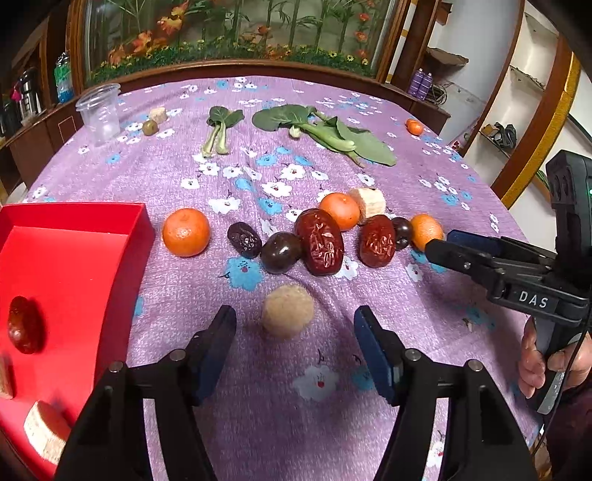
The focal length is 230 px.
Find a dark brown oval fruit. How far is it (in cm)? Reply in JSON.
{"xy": [317, 229], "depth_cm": 15.2}
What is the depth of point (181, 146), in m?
0.229
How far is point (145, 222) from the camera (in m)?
0.132
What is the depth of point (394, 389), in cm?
6.4
